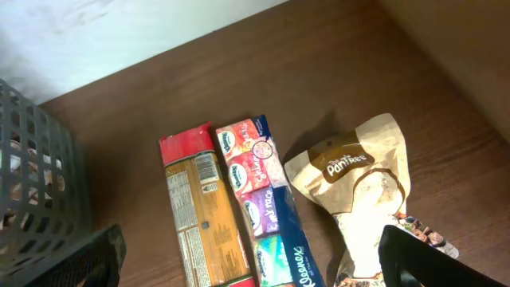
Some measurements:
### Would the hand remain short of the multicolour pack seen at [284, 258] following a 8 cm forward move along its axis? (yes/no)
Yes

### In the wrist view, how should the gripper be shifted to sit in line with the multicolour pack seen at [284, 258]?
3.4 cm right and 16.2 cm down to line up with the multicolour pack seen at [284, 258].

